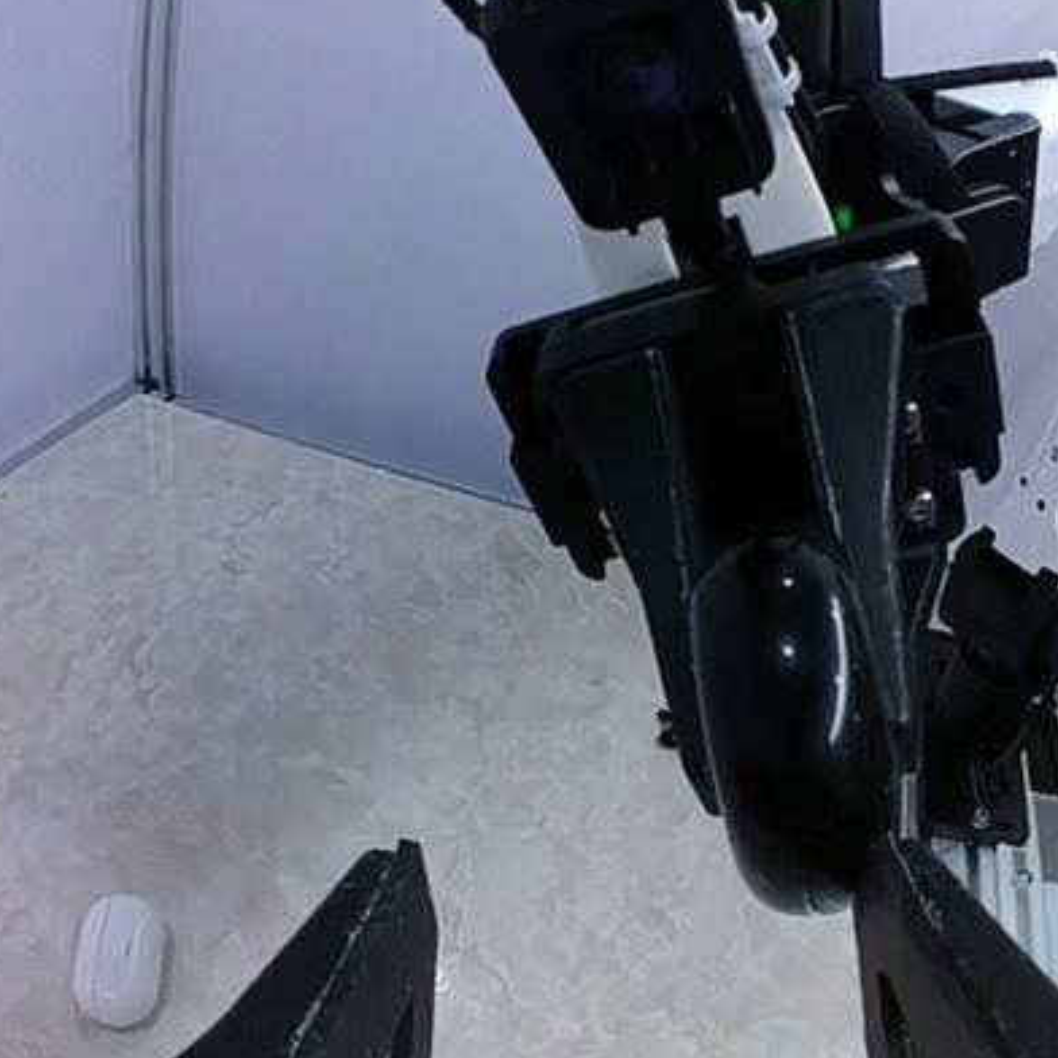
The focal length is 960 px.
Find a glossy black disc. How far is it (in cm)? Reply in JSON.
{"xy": [802, 713], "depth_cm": 10.1}
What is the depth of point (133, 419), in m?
0.774
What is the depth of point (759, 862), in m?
0.104
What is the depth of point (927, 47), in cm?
62.4
